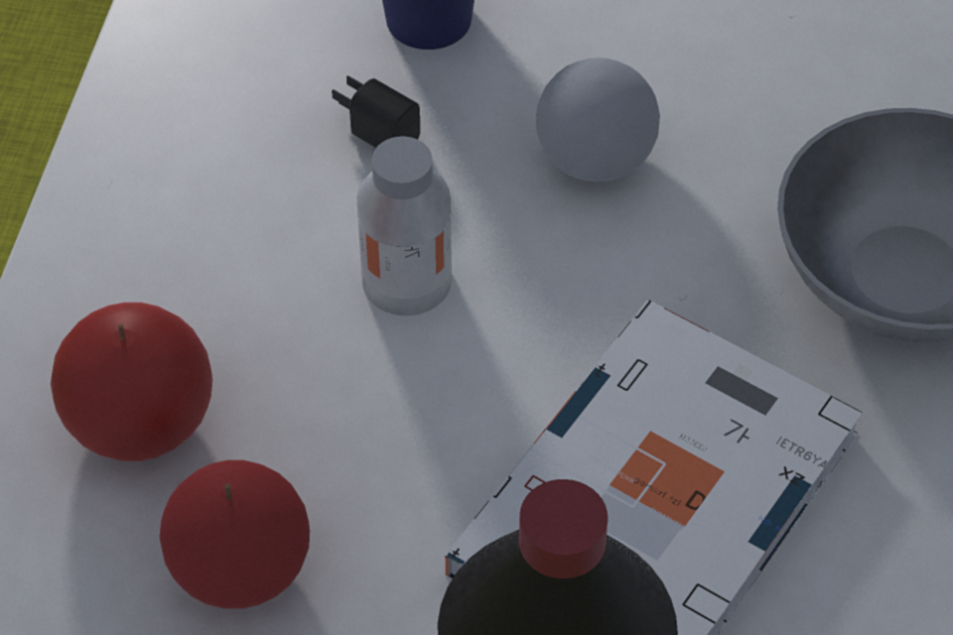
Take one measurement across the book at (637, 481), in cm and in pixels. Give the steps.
Real size ≈ 12.7 cm
Endpoints: (551, 421), (763, 569)
Apparent size = √((763 - 551)² + (569 - 421)²) = 259 px
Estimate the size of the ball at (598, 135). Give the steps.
Real size ≈ 6.5 cm
Endpoints: (598, 58), (598, 181)
Apparent size = 181 - 58 = 123 px
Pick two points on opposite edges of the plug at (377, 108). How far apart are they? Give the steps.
Real size ≈ 3.3 cm
Endpoints: (361, 138), (390, 87)
Apparent size = √((390 - 361)² + (138 - 87)²) = 59 px
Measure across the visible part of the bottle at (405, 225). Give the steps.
Real size ≈ 4.6 cm
Endpoints: (358, 227), (449, 224)
Apparent size = √((449 - 358)² + (227 - 224)²) = 91 px
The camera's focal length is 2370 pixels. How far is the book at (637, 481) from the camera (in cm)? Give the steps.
Depth = focal length × real size / apparent size = 2370 × 12.7 / 259 = 116.2 cm
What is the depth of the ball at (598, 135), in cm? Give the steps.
Depth = focal length × real size / apparent size = 2370 × 6.5 / 123 = 125.2 cm
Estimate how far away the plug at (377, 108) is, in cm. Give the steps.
Depth = focal length × real size / apparent size = 2370 × 3.3 / 59 = 132.6 cm
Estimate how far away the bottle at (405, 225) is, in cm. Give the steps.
Depth = focal length × real size / apparent size = 2370 × 4.6 / 91 = 119.8 cm
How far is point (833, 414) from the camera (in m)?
1.177
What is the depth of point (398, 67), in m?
1.340
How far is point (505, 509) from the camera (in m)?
1.144
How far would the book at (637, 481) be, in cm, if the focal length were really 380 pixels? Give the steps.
Depth = focal length × real size / apparent size = 380 × 12.7 / 259 = 18.6 cm
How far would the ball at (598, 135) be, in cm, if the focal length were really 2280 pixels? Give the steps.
Depth = focal length × real size / apparent size = 2280 × 6.5 / 123 = 120.5 cm
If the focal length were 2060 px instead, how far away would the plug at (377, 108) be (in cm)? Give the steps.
Depth = focal length × real size / apparent size = 2060 × 3.3 / 59 = 115.2 cm
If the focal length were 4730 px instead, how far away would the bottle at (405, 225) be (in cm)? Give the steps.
Depth = focal length × real size / apparent size = 4730 × 4.6 / 91 = 239.1 cm
